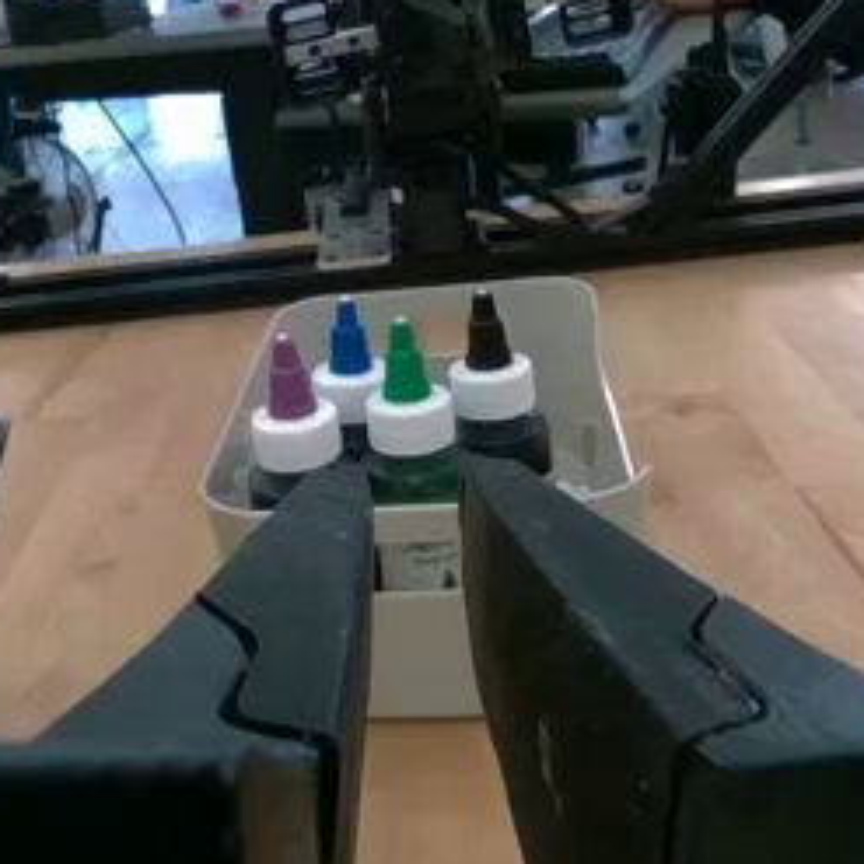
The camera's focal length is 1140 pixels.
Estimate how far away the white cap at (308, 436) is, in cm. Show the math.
Actual size ≈ 2.7 cm
Edge pixels: (252, 443), (339, 433)
Apparent size = √((339 − 252)² + (443 − 433)²) = 88 px
Distance from the camera = focal length × actual size / apparent size = 1140 × 2.7 / 88 = 35.0 cm
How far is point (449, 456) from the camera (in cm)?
35.7
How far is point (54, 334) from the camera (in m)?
0.798
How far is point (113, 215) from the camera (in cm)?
349.7
